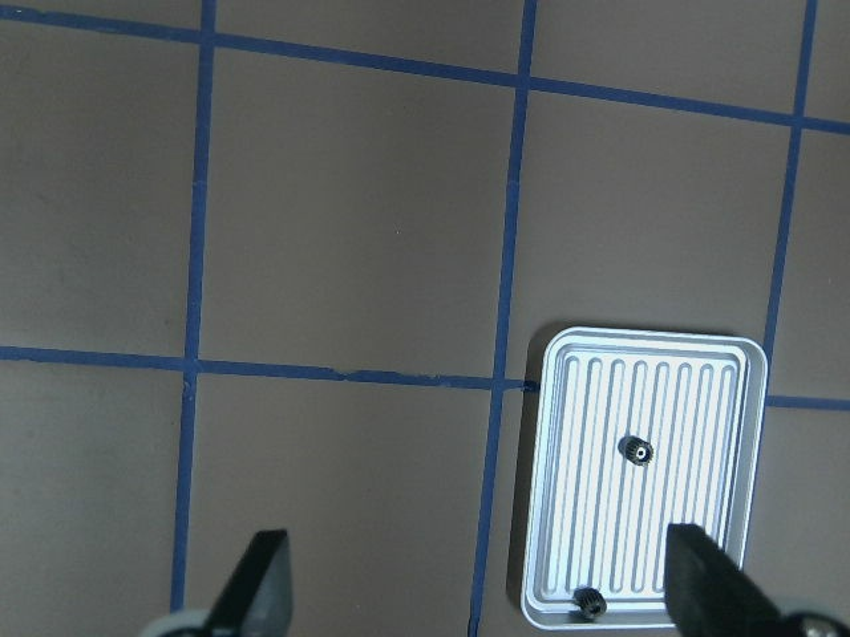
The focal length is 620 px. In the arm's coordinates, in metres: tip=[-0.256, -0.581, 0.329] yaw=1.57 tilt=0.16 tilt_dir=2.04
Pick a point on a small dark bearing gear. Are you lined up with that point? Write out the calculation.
Small dark bearing gear: at (639, 451)
Spot straight below the gripper: (383, 376)
Gap right in the picture: about 0.213 m
Gap up in the picture: about -0.072 m
Picture right, in the arm's axes = (cos(yaw), sin(yaw)) = (cos(1.57), sin(1.57)) = (0.001, 1.000)
Picture up, in the arm's axes = (-sin(yaw), cos(yaw)) = (-1.000, 0.001)
Move = gap right * picture right + gap up * picture up = 0.213 * (0.001, 1.000) + (-0.072) * (-1.000, 0.001) = (0.072, 0.213) m
Goal = tip + move = (-0.256, -0.581) + (0.072, 0.213) = (-0.184, -0.368) m
Distance to move = sqrt(0.072^2 + 0.213^2) = 0.225 m
Lined up (within 0.02 m)? 0.225 >= 0.02, so no
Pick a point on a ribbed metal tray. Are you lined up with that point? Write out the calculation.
Ribbed metal tray: at (689, 398)
Spot straight below the gripper: (383, 376)
Gap right in the picture: about 0.261 m
Gap up in the picture: about -0.029 m
Picture right, in the arm's axes = (cos(yaw), sin(yaw)) = (cos(1.57), sin(1.57)) = (0.001, 1.000)
Picture up, in the arm's axes = (-sin(yaw), cos(yaw)) = (-1.000, 0.001)
Move = gap right * picture right + gap up * picture up = 0.261 * (0.001, 1.000) + (-0.029) * (-1.000, 0.001) = (0.029, 0.261) m
Goal = tip + move = (-0.256, -0.581) + (0.029, 0.261) = (-0.227, -0.320) m
Distance to move = sqrt(0.029^2 + 0.261^2) = 0.263 m
Lined up (within 0.02 m)? 0.263 >= 0.02, so no
